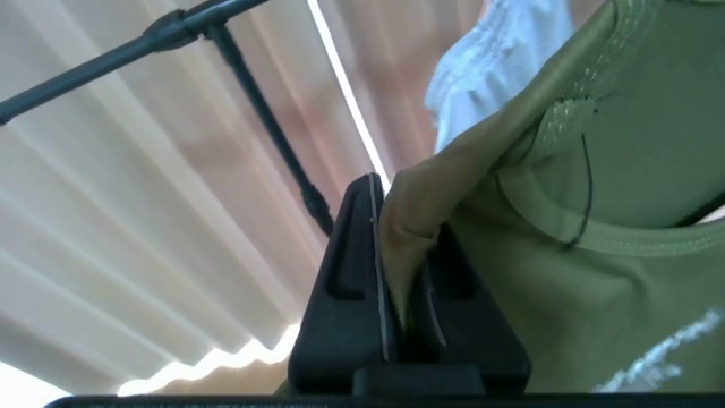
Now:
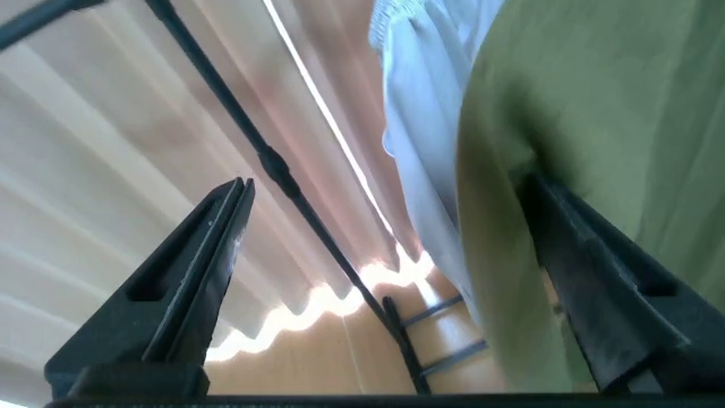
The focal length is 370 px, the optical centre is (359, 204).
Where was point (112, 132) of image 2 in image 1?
[168, 143]
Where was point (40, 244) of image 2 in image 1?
[90, 237]
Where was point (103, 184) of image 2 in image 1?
[153, 189]
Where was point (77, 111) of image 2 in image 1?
[140, 122]
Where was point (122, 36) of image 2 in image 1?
[190, 60]
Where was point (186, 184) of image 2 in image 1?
[228, 198]
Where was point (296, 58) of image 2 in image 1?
[348, 91]
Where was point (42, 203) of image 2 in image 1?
[97, 201]
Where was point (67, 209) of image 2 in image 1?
[118, 208]
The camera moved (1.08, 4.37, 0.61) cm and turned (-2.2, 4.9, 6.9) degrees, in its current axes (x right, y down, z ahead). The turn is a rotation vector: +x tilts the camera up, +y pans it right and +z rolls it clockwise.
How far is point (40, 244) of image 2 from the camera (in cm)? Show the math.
In image 1: (90, 237)
Lens distortion: small
Without the rotation = (90, 237) rotated by (2.2, -4.9, -6.9) degrees = (45, 261)
Shift in y = 261 − 244 = 17 px
Pixels from centre = 261 − 204 = 57 px
Depth = (focal length × move down − pixels from centre × move ahead) / shift = (370 × 4.37 − 57 × 0.61) / 17 = (1616.9 − 34.77) / 17 = 1582.13 / 17 = 93.1 cm
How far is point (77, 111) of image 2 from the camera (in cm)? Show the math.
In image 1: (140, 122)
Lens distortion: small
Without the rotation = (140, 122) rotated by (2.2, -4.9, -6.9) degrees = (83, 133)
Shift in y = 133 − 111 = 22 px
Pixels from centre = 133 − 204 = -71 px
Depth = (focal length × move down − pixels from centre × move ahead) / shift = (370 × 4.37 − (-71) × 0.61) / 22 = (1616.9 − (-43.31)) / 22 = 1660.21 / 22 = 75.5 cm
